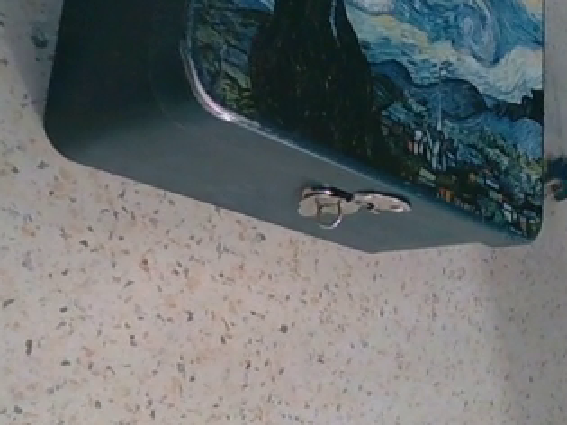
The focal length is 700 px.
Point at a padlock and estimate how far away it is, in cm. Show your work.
Location: (351, 204)
Endpoints: (297, 208), (411, 208)
Size in pixels = 411 - 297 = 114 px
Real size ~ 3.7 cm
Depth = focal length * real size / size in pixels = 700 * 3.7 / 114 = 22.7 cm
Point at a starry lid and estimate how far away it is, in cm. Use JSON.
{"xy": [380, 4], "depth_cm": 20.8}
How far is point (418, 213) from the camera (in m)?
0.23
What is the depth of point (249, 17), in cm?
17.0
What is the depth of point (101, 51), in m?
0.19
